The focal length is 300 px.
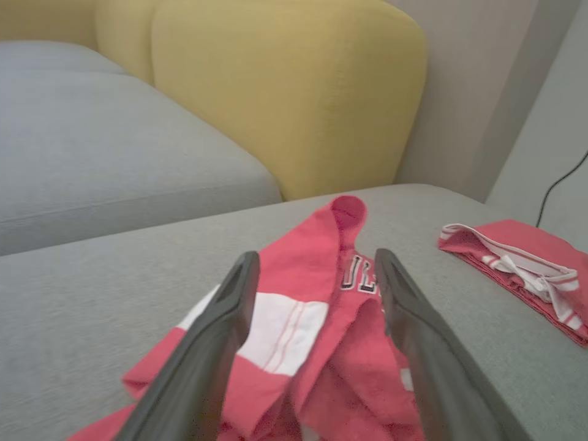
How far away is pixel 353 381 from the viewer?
139mm

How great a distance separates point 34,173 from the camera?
45.1 cm

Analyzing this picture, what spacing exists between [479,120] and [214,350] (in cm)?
74.4

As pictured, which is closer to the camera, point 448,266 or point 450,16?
point 448,266

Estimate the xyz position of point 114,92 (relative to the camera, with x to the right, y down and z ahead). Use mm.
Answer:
(-518, -369, 899)

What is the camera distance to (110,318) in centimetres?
22.4

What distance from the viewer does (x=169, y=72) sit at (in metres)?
1.144

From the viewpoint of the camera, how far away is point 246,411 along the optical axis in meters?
0.120

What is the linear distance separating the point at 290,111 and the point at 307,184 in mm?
152

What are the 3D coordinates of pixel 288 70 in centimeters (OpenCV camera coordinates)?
(-1.1, -30.1, 61.3)

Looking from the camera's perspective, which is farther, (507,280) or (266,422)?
(507,280)

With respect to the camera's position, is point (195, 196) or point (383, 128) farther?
point (383, 128)

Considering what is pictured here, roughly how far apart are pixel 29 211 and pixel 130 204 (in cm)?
12.0

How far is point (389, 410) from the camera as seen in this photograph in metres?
0.134

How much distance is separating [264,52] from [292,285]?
635 mm

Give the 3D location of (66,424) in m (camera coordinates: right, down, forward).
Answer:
(-0.124, 0.111, 0.160)

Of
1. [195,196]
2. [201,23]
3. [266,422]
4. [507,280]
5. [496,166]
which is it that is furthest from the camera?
[201,23]

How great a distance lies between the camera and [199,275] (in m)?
0.274

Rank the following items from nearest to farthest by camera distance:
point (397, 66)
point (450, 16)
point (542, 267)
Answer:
1. point (542, 267)
2. point (397, 66)
3. point (450, 16)

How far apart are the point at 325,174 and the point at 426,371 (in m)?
0.587

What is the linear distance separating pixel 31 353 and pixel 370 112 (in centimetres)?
60.5

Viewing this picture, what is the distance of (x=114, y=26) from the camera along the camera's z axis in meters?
1.658

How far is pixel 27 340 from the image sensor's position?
20.1cm
